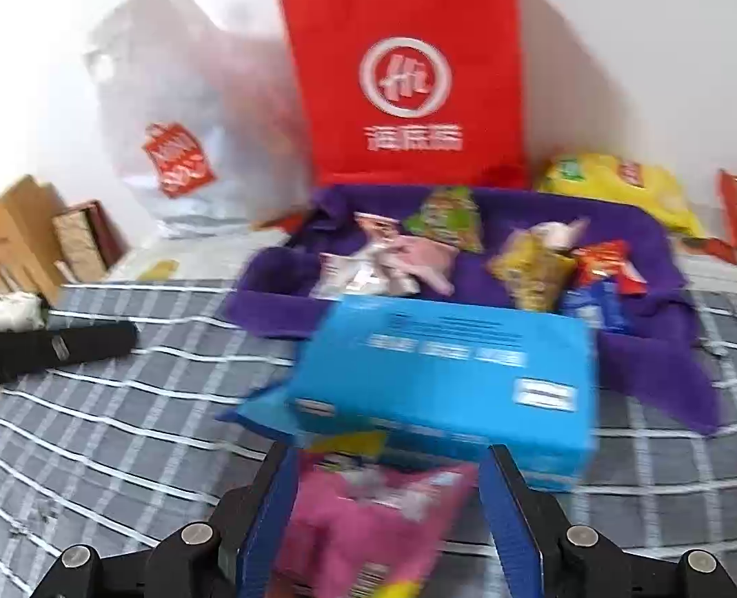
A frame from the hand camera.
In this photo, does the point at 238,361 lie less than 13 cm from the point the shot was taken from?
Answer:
Nope.
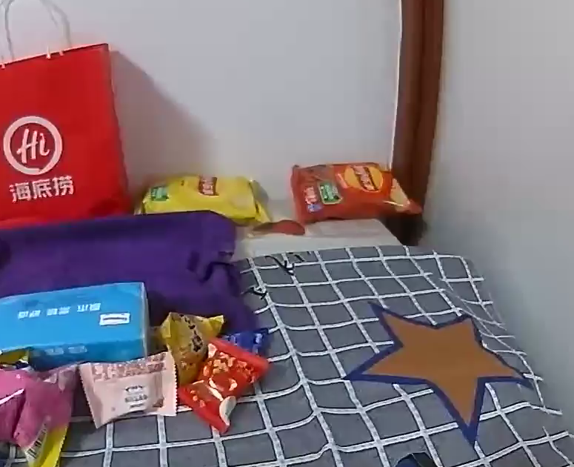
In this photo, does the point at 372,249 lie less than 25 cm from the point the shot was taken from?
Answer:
Nope.
